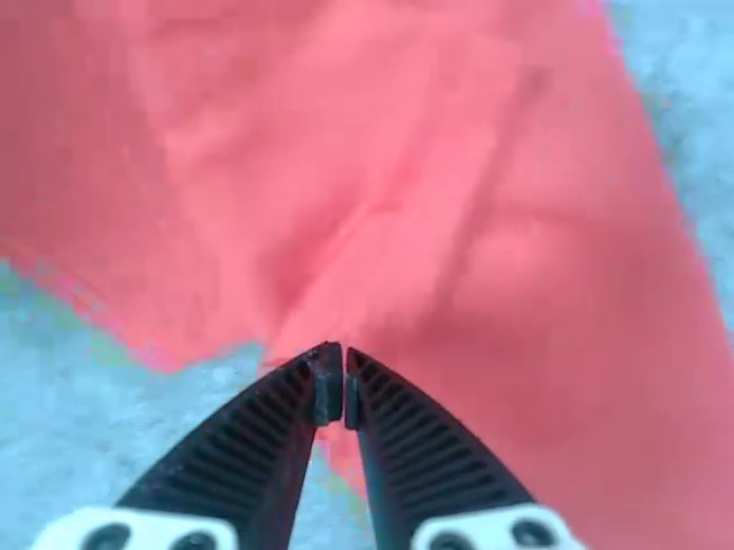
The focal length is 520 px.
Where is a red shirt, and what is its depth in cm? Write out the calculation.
Position in the image: (459, 172)
Opposite edges: (29, 274), (705, 274)
Span in pixels = 705 − 29 = 676 px
True span ≈ 22.4 cm
Distance = focal length × true span ÷ span in pixels = 520 × 22.4 ÷ 676 = 17.2 cm
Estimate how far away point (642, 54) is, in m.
0.150
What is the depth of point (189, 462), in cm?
8.7
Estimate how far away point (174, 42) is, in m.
0.143
